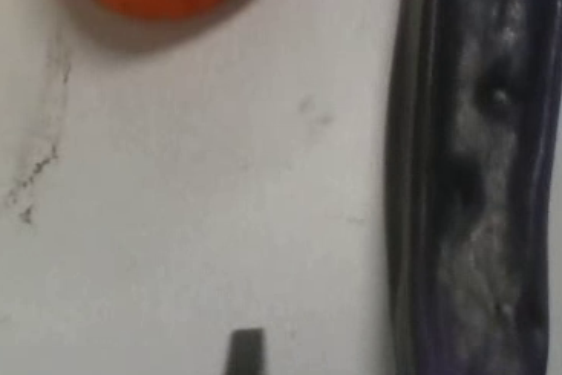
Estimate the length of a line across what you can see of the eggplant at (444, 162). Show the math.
Physical size ≈ 3.8 cm
Edge pixels: (386, 159), (550, 169)
Apparent size = sqrt((550 - 386)^2 + (169 - 159)^2) = 164 px
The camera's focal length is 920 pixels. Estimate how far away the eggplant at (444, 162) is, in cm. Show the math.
Distance from the camera = focal length * physical size / apparent size = 920 * 3.8 / 164 = 21.3 cm
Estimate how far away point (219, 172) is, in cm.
22.4
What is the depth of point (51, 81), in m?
0.230
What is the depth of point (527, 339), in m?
0.186
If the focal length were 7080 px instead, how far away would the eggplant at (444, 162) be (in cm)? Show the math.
Distance from the camera = focal length * physical size / apparent size = 7080 * 3.8 / 164 = 164.0 cm
